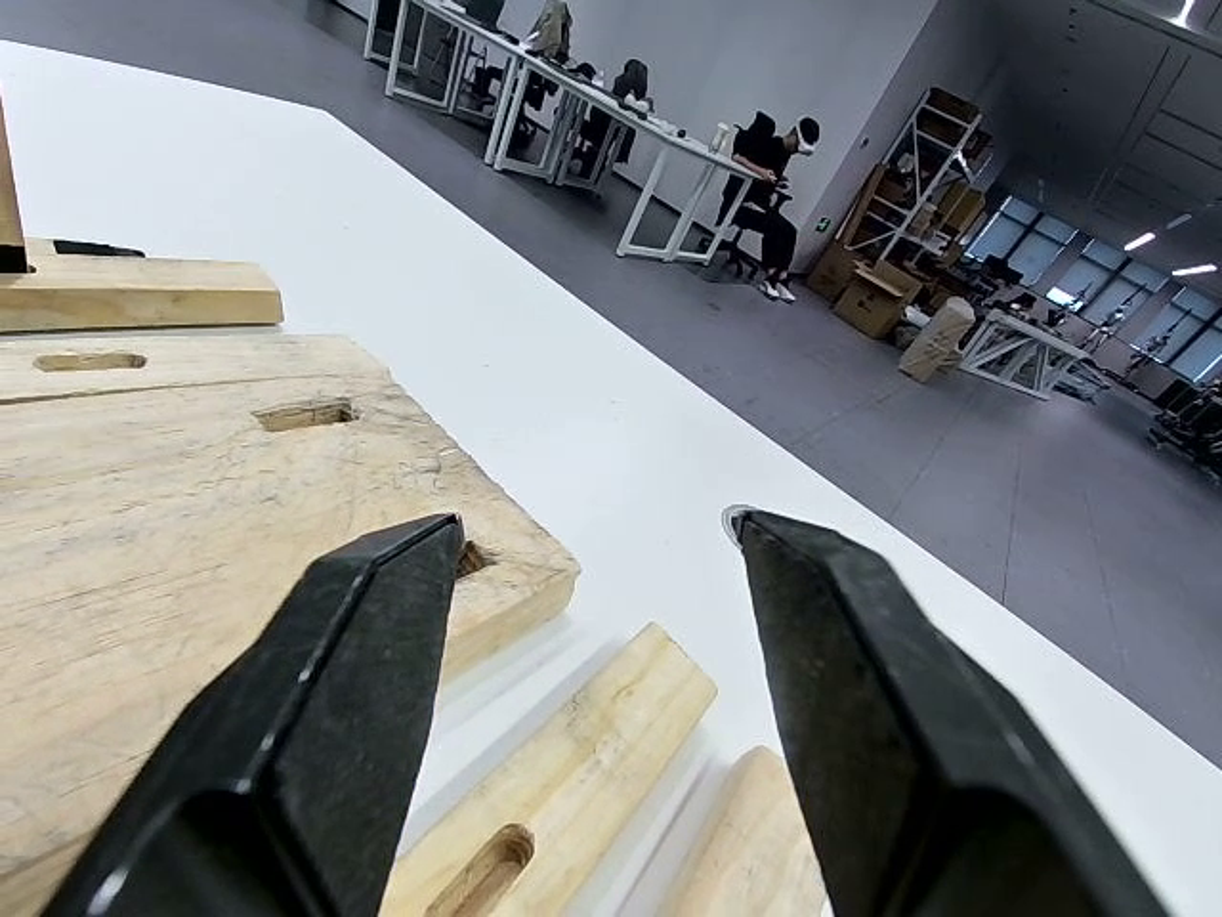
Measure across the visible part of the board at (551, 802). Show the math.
True span ≈ 3.4 cm
Edge pixels: (508, 757), (602, 855)
Span in pixels = √((602 − 508)² + (855 − 757)²) = 136 px
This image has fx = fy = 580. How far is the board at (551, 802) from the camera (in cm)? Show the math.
Distance = focal length × true span ÷ span in pixels = 580 × 3.4 ÷ 136 = 14.5 cm
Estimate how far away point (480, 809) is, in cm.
14.6
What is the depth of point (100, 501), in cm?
16.2
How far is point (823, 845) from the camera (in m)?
0.068
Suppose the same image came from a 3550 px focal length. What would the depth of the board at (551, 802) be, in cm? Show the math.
Distance = focal length × true span ÷ span in pixels = 3550 × 3.4 ÷ 136 = 88.8 cm
